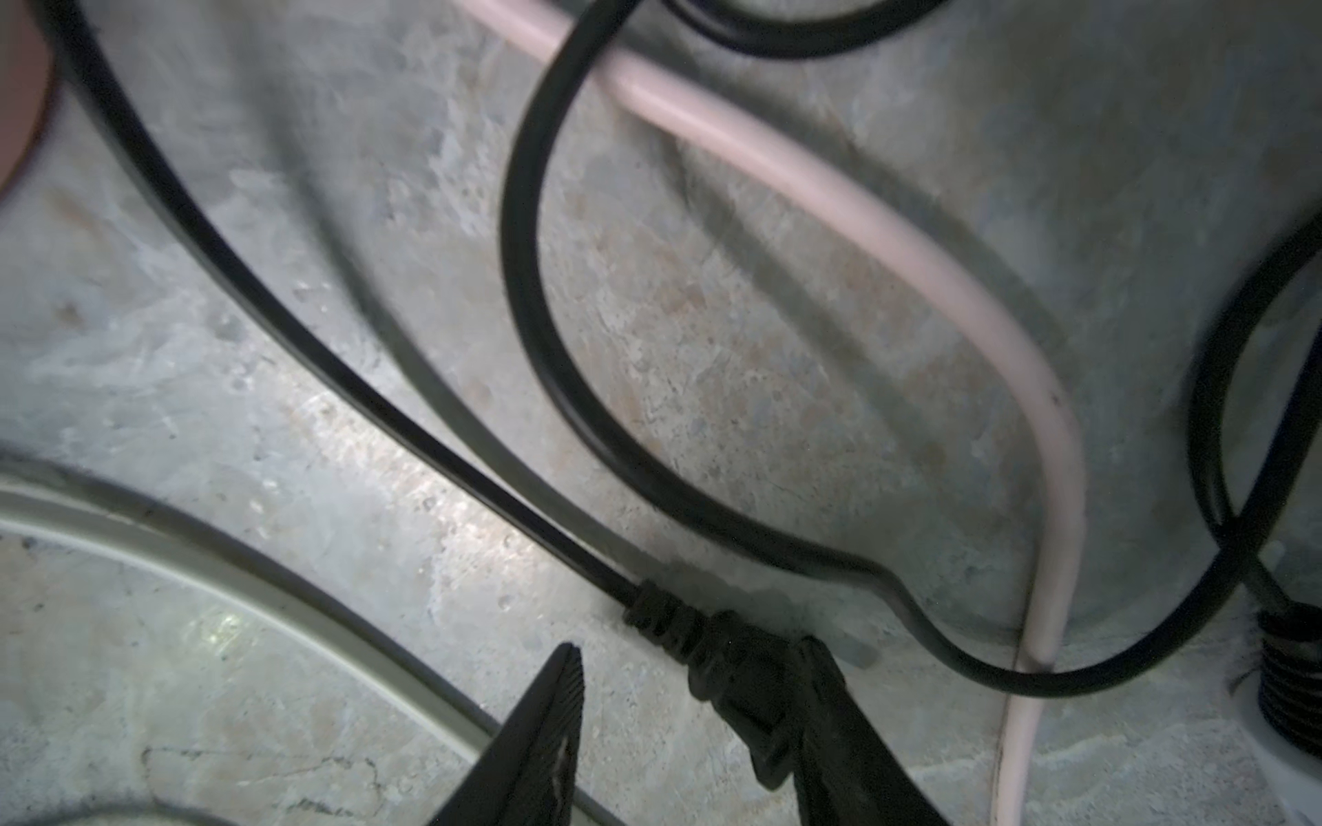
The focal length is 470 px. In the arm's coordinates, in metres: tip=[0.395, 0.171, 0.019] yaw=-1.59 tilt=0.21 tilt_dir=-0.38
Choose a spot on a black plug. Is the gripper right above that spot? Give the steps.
Black plug: pixel (741, 669)
Going straight down, the gripper lands at: (672, 650)
Offset right in the image ≈ 0.015 m
Offset up in the image ≈ -0.003 m
Image right, in the arm's axes = (cos(yaw), sin(yaw)) = (cos(-1.59), sin(-1.59)) = (-0.019, -1.000)
Image up, in the arm's axes = (-sin(yaw), cos(yaw)) = (1.000, -0.019)
Move = offset right * image right + offset up * image up = 0.015 * (-0.019, -1.000) + (-0.003) * (1.000, -0.019) = (-0.003, -0.015) m
Goal = tip + move = (0.395, 0.171) + (-0.003, -0.015) = (0.392, 0.156) m
Distance to move = sqrt((-0.003)^2 + (-0.015)^2) = 0.015 m
Lined up (within 0.02 m)? 0.015 < 0.02, so yes
